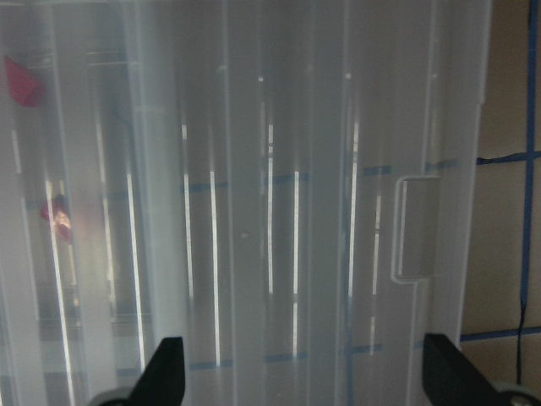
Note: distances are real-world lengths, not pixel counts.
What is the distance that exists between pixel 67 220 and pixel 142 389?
42.0 centimetres

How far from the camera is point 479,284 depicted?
51.8cm

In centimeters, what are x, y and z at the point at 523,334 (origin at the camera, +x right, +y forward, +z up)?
(34.2, 53.5, -18.5)

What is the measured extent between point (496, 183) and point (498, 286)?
140 mm

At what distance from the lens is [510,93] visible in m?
0.47

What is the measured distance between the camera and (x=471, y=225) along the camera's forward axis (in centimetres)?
50.3

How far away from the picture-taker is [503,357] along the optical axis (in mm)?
540

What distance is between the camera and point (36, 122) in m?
0.45

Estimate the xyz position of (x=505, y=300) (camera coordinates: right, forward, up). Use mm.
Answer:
(310, 524, -135)

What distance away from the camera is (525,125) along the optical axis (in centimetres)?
48.2

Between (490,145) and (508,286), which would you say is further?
(508,286)

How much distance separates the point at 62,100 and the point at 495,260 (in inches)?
22.49

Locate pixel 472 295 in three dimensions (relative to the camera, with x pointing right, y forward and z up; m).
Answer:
(0.262, 0.521, -0.127)

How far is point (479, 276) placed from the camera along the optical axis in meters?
0.52

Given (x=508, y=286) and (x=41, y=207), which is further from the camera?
(x=508, y=286)

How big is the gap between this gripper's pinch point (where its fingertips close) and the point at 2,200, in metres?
0.46

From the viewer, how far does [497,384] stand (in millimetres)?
547

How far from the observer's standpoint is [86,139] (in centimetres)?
45.5

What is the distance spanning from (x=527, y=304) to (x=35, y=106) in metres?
0.67

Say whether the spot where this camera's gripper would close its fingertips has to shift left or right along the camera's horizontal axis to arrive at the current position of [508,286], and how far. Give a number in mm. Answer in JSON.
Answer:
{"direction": "right", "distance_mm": 301}

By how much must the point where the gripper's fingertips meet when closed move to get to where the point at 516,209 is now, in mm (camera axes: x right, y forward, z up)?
(299, 342, 49)

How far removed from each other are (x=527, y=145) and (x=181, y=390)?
510 millimetres

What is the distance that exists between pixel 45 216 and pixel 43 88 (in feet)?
0.49

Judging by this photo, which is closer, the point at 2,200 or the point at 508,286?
the point at 2,200
